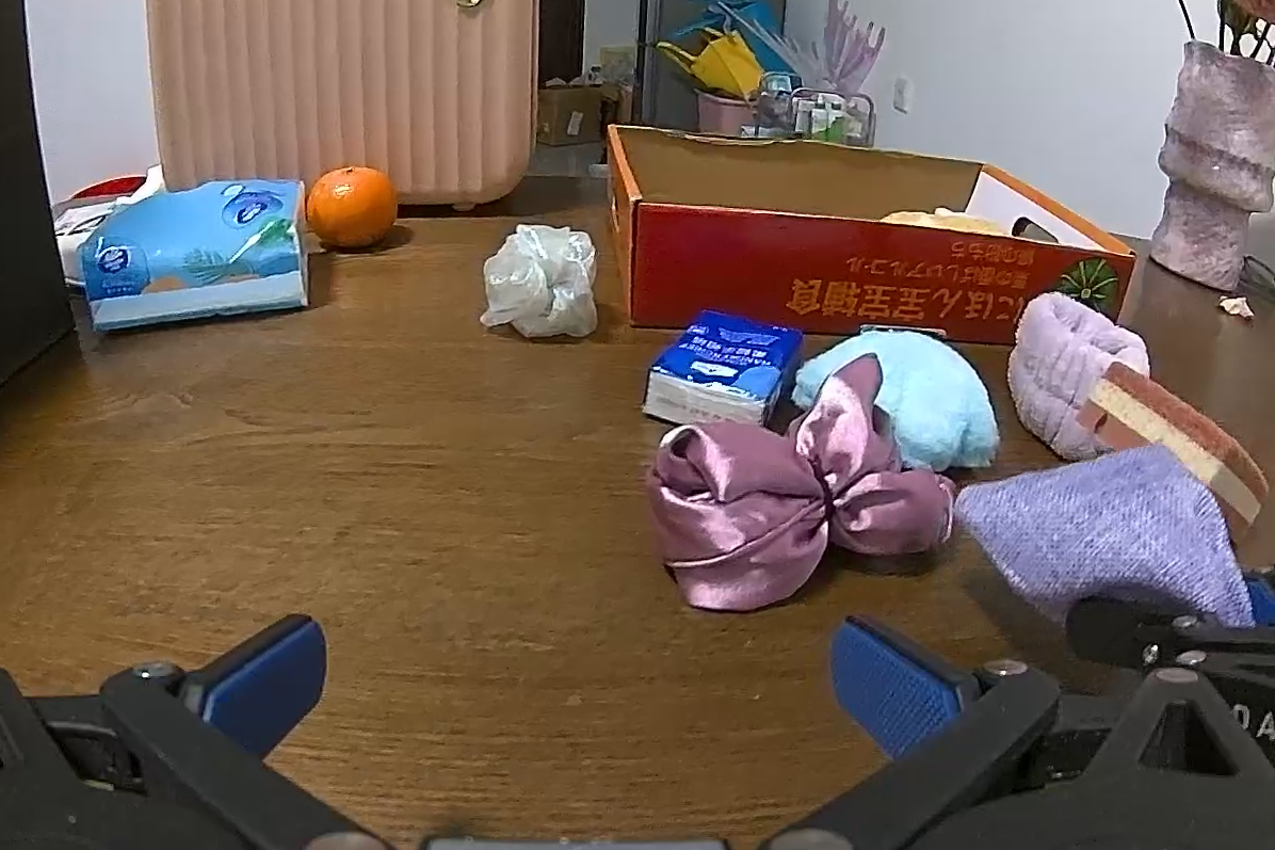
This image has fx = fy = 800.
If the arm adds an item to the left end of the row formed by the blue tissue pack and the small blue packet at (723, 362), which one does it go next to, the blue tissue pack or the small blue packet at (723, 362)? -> The blue tissue pack.
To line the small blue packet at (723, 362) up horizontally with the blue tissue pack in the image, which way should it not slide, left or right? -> Right.
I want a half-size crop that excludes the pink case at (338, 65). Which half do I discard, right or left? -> Left.
